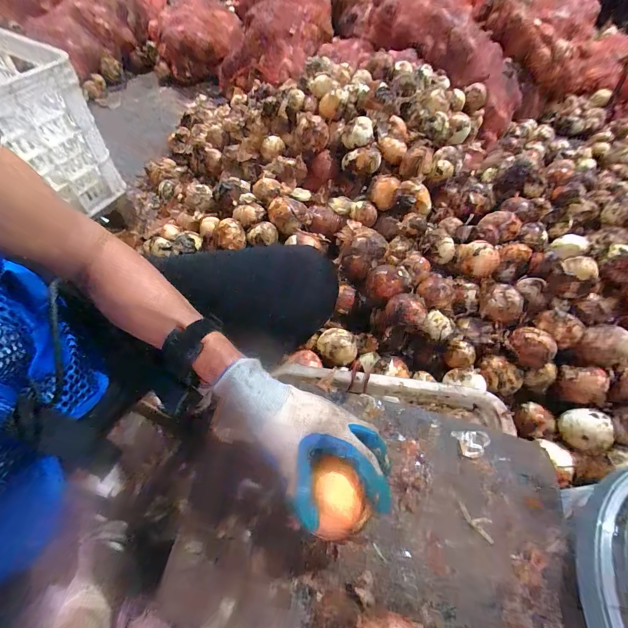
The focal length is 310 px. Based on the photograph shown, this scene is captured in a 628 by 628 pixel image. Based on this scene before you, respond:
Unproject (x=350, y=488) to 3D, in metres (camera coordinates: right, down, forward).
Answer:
(0.033, 0.158, 0.283)

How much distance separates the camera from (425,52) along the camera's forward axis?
112.8 centimetres

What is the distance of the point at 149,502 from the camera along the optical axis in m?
0.58

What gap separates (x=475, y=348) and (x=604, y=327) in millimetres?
255

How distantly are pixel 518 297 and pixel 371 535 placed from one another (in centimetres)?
57.2

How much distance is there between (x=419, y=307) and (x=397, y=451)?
351 millimetres

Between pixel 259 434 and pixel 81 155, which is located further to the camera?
pixel 81 155

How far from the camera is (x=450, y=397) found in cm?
45.8

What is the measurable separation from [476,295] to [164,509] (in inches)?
30.78

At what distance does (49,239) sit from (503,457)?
0.53m

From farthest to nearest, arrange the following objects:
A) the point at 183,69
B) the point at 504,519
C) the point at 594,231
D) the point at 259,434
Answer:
1. the point at 183,69
2. the point at 594,231
3. the point at 504,519
4. the point at 259,434

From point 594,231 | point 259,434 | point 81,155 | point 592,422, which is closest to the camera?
point 259,434

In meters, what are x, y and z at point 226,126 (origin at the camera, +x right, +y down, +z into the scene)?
(-0.276, -0.595, 0.990)

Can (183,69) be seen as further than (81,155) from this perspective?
Yes

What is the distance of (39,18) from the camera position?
145.6 centimetres

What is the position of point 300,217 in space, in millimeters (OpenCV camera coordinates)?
(-37, -271, 875)

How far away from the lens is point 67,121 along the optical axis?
660mm

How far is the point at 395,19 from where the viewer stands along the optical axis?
1.13 m

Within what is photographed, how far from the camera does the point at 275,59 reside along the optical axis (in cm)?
124.3

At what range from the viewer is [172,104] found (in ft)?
4.73

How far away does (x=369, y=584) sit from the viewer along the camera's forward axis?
31.4 centimetres

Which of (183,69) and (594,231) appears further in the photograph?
(183,69)

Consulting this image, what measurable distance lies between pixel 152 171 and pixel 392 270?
0.91 m
